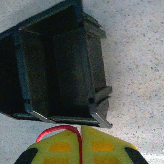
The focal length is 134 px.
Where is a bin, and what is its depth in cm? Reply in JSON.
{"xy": [47, 68], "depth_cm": 24.8}
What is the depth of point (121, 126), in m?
0.226
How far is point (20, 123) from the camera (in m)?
0.370
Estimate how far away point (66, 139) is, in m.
0.073
